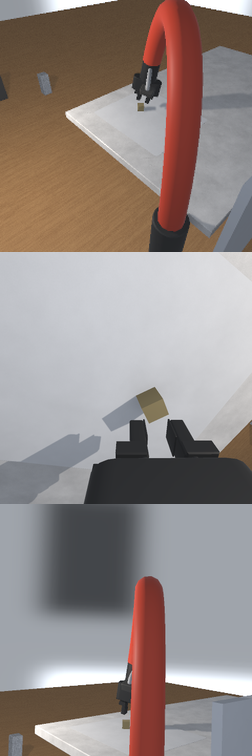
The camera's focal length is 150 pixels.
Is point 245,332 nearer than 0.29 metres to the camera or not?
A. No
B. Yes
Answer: B
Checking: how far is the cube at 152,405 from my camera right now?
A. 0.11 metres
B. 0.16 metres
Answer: B
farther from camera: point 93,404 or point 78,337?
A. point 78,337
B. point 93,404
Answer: B
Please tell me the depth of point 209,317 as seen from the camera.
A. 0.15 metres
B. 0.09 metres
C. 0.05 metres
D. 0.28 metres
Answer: A
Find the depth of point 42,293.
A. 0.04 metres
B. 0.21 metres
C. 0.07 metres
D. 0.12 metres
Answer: D
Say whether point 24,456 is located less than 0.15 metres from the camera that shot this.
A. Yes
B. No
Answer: B
